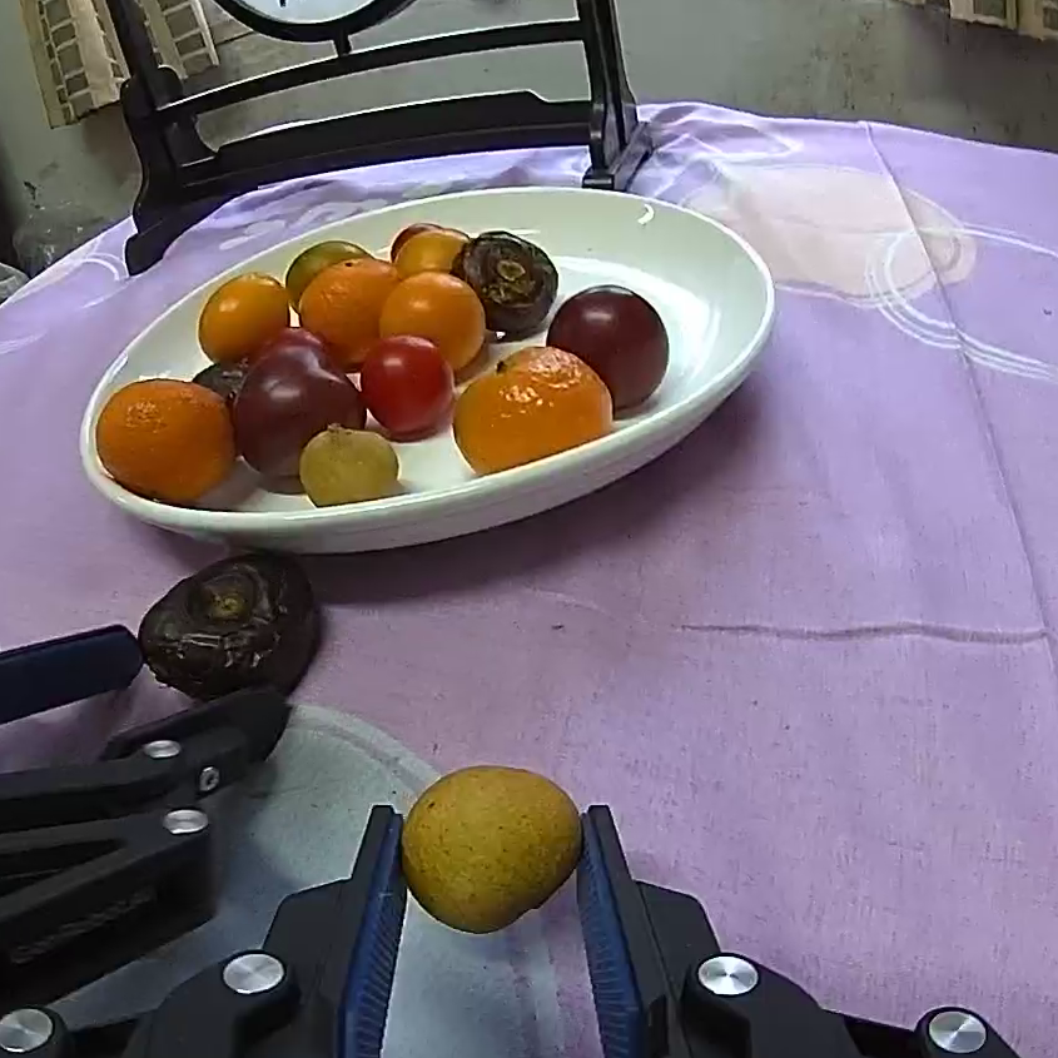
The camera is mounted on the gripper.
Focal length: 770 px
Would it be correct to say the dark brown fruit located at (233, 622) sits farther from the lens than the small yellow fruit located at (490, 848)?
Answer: yes
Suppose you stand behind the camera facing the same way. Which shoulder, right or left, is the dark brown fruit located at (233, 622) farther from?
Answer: right
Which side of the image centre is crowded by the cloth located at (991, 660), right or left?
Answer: right
